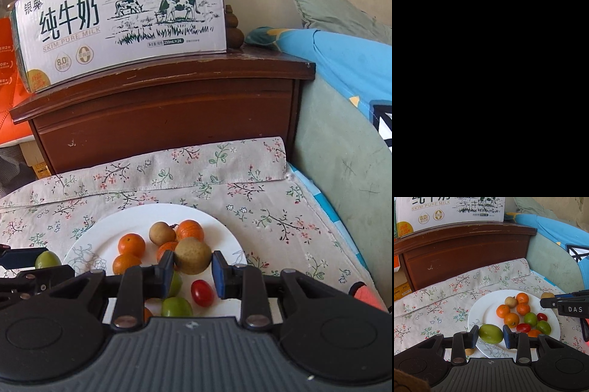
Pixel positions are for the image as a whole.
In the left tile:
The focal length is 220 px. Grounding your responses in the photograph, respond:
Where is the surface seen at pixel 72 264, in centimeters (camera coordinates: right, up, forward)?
(-14.2, -7.8, 22.3)

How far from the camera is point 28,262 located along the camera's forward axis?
0.162 meters

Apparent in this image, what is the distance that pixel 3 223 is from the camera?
0.995ft

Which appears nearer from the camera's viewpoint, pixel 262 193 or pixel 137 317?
pixel 137 317

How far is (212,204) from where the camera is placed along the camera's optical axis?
1.013 ft

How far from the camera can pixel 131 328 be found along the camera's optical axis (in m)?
0.053

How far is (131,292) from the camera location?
0.072 meters

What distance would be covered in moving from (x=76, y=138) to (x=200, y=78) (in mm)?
217

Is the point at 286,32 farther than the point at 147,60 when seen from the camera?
Yes

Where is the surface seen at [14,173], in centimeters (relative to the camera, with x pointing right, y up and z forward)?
(-48.0, 6.4, 45.1)

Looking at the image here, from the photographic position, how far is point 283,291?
80 millimetres

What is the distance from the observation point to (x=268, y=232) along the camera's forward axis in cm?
26.4

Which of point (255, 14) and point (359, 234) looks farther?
point (255, 14)

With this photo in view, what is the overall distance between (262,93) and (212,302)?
0.979ft

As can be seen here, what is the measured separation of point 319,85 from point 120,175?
33.8 cm

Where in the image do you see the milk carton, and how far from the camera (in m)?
(122, 39), 0.273 m

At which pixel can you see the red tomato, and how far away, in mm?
(202, 292), 188 mm

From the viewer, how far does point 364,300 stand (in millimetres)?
147

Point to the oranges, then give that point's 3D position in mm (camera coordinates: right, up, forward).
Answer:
(131, 245), at (-67, -51, 225)

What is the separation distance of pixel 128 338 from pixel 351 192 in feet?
0.985

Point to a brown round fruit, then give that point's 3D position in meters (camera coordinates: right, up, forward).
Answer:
[193, 255], at (-0.001, -0.037, 0.135)
